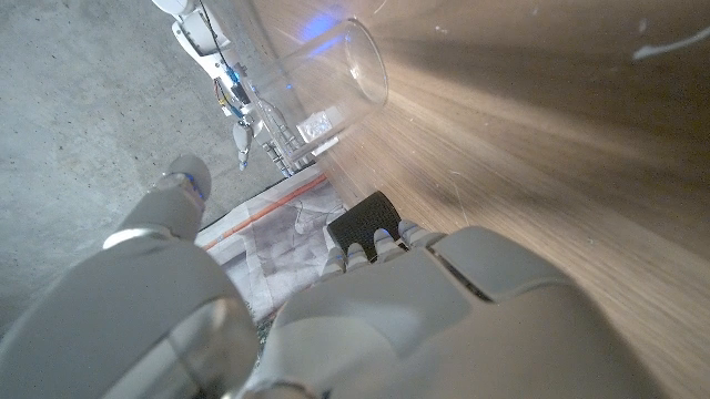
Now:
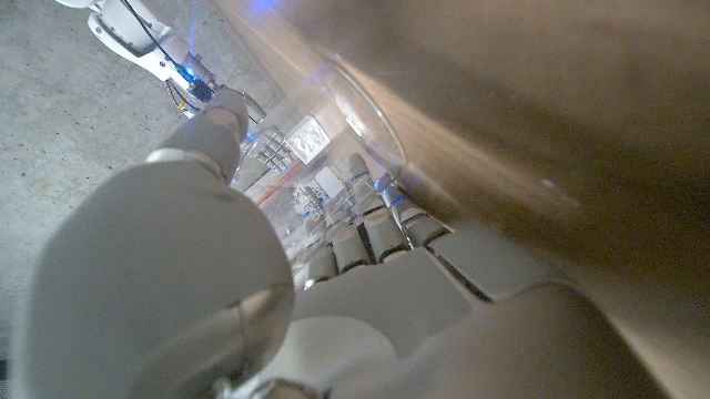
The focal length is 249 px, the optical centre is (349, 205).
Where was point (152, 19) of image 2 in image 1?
[219, 32]
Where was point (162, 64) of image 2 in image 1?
[217, 65]
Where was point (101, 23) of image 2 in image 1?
[181, 28]
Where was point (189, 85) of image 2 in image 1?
[233, 85]
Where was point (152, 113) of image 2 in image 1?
[186, 119]
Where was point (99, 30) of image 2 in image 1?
[179, 32]
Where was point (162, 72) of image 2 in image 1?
[214, 71]
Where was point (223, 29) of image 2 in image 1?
[263, 64]
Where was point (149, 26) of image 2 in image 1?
[215, 36]
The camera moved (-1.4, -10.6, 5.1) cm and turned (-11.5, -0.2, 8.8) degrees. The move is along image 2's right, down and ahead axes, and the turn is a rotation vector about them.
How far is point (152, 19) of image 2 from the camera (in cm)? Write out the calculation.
Same point in image 1: (219, 32)
Lens distortion: small, but non-square pixels can throw off triangulation
Estimated depth: about 36.2 cm
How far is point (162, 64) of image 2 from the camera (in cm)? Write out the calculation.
Same point in image 1: (217, 65)
Lens distortion: small, but non-square pixels can throw off triangulation
Estimated depth: about 39.4 cm
